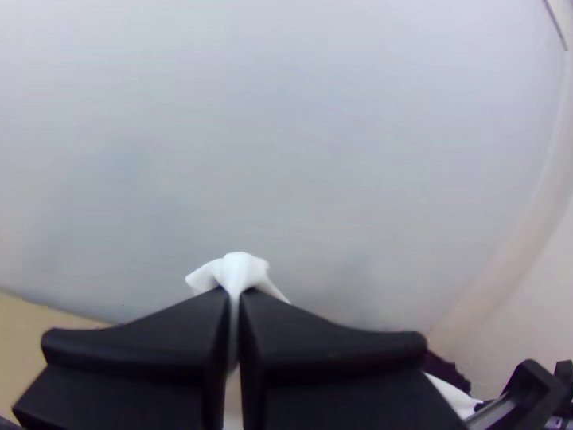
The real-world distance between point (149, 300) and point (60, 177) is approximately 27.9 cm.
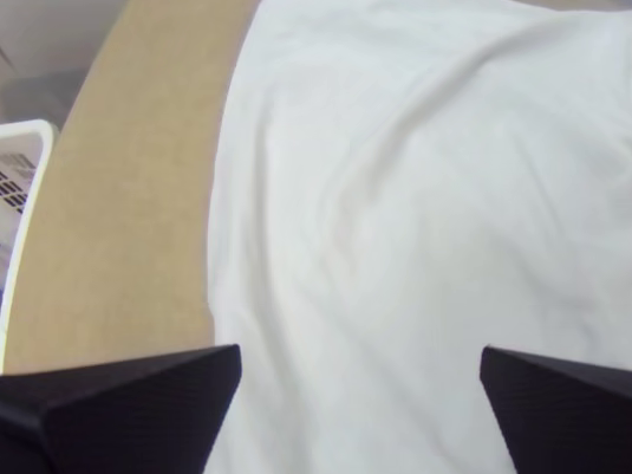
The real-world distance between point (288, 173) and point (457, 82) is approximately 15.4 cm.
